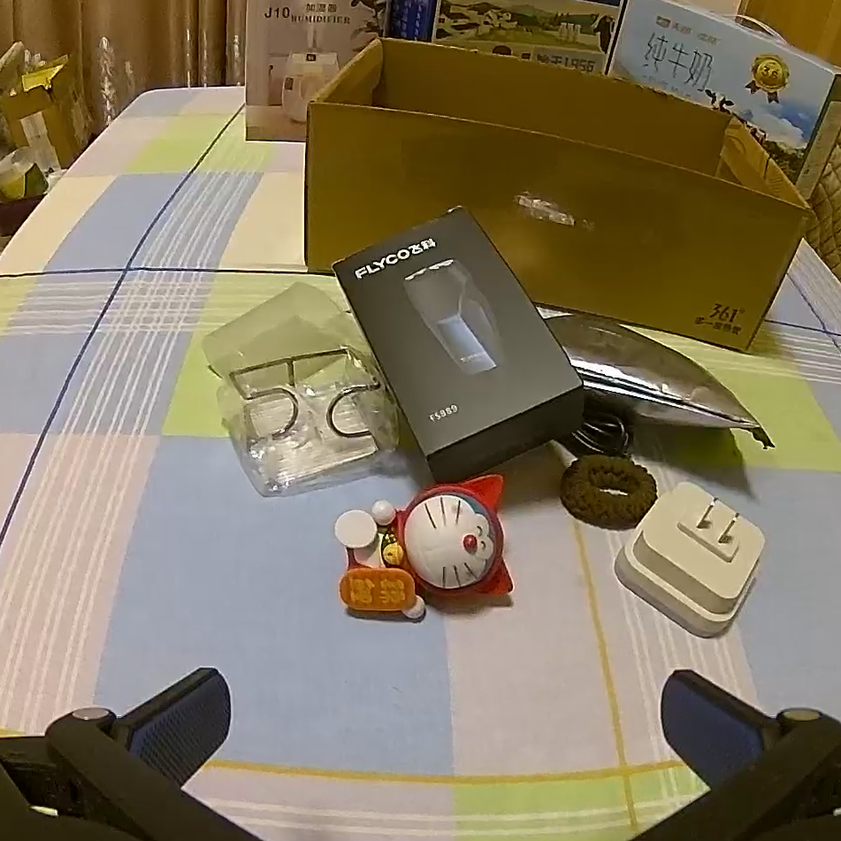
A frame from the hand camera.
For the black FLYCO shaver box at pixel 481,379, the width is 78 mm.
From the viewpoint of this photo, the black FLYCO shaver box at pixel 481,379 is 289 mm away.
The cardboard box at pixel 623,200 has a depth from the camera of 373 mm.
